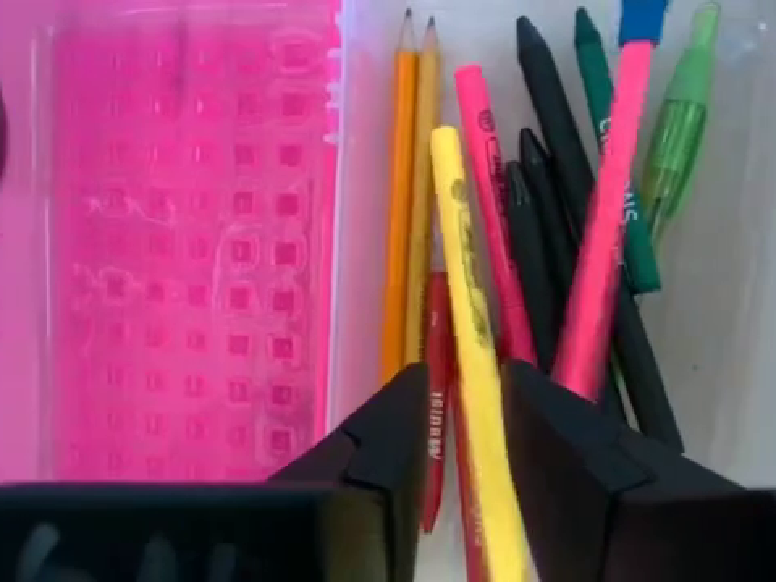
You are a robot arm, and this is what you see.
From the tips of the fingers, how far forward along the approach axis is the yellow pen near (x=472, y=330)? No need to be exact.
0.02 m
